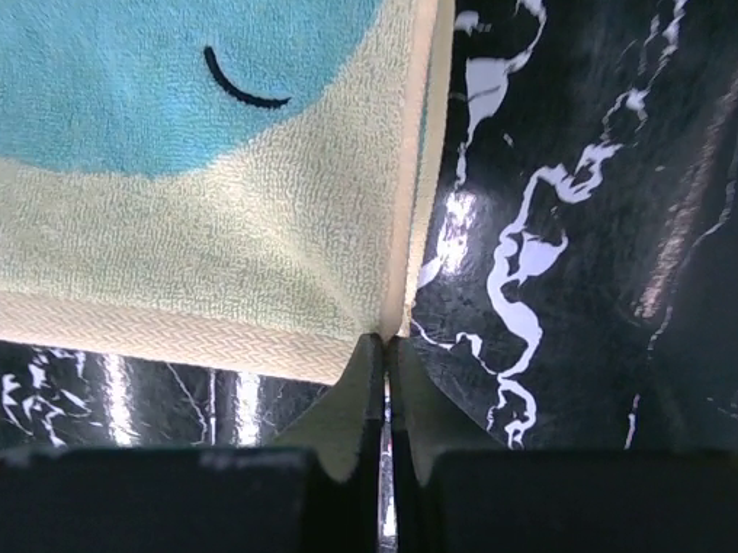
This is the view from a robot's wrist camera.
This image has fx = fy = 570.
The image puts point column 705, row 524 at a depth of 31 mm.
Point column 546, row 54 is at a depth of 167 mm.
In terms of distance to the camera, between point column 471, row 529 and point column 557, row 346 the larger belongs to point column 557, row 346.
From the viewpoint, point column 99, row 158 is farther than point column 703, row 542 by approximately 139 mm.
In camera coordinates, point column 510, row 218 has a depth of 194 mm.
